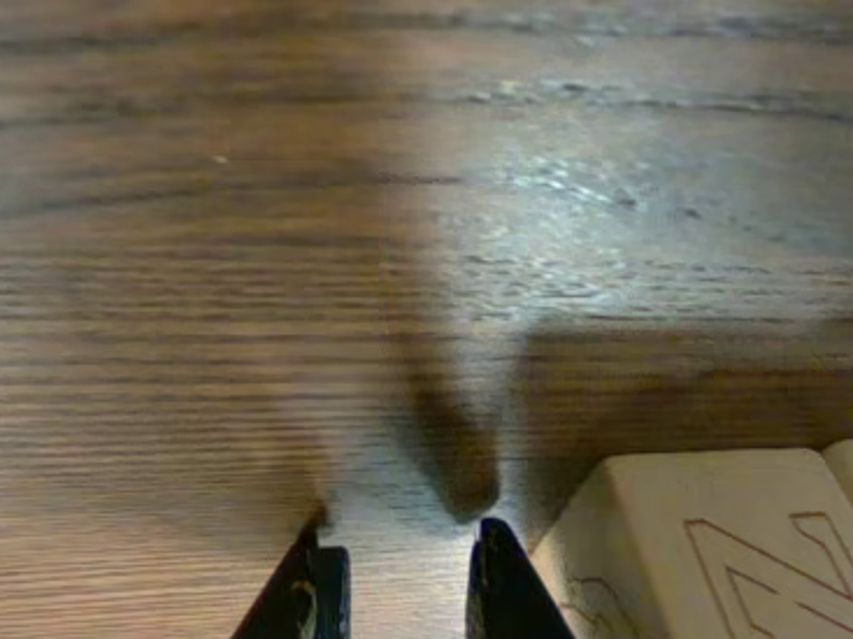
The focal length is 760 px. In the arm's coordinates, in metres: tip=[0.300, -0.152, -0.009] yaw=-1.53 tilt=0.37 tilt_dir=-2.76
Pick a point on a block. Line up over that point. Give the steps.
Block: pixel (742, 621)
Spot straight below the gripper: (367, 549)
Error right in the picture: about 0.035 m
Error up in the picture: about 0.019 m (as if seen from straight overhead; perspective puts the point's pixel below the landing spot)
Picture right, in the arm's axes = (cos(yaw), sin(yaw)) = (cos(-1.53), sin(-1.53)) = (0.041, -0.999)
Picture up, in the arm's axes = (-sin(yaw), cos(yaw)) = (0.999, 0.041)
Move = error right * picture right + error up * picture up = 0.035 * (0.041, -0.999) + 0.019 * (0.999, 0.041) = (0.020, -0.034) m
Target = tip + move = (0.300, -0.152) + (0.020, -0.034) = (0.320, -0.186) m
Distance to move = sqrt(0.020^2 + (-0.034)^2) = 0.039 m
Already lined up (within 0.02 m)? 0.039 >= 0.02, so no
